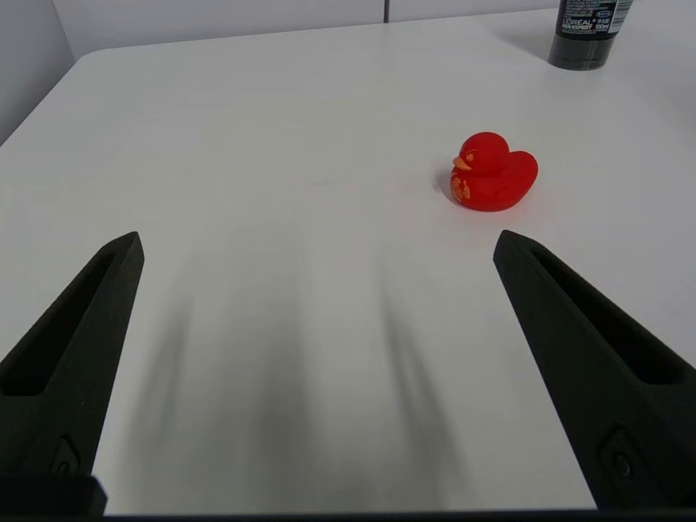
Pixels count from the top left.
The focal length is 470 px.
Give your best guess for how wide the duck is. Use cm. 4.5
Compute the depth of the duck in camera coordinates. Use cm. 26.9
